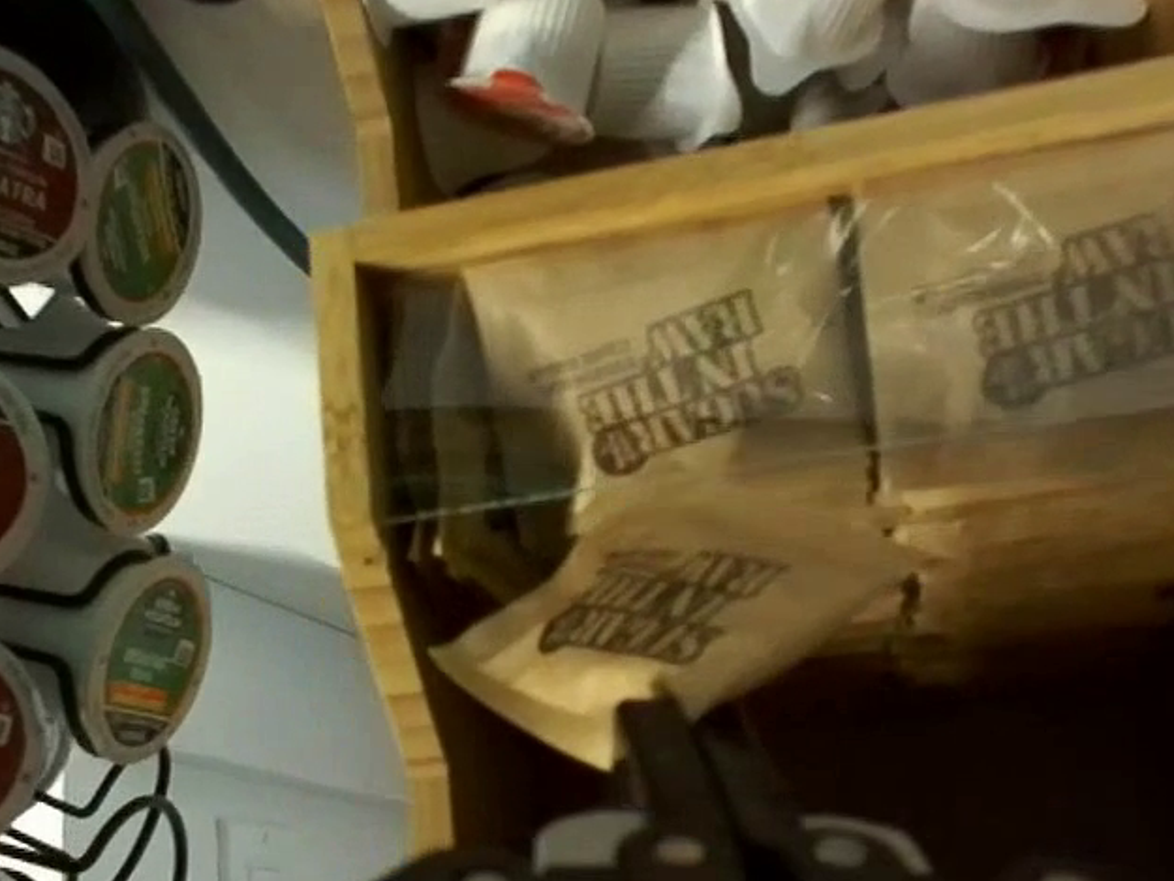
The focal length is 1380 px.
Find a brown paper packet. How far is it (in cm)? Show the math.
Pixel: (669, 335)
Endpoints: (502, 404), (851, 351)
Apparent size = √((851 − 502)² + (404 − 351)²) = 353 px
Physical size ≈ 5.5 cm
Depth = focal length × physical size ÷ apparent size = 1380 × 5.5 ÷ 353 = 21.5 cm
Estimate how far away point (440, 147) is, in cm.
32.5
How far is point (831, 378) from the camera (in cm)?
21.7
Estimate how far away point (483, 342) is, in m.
0.227
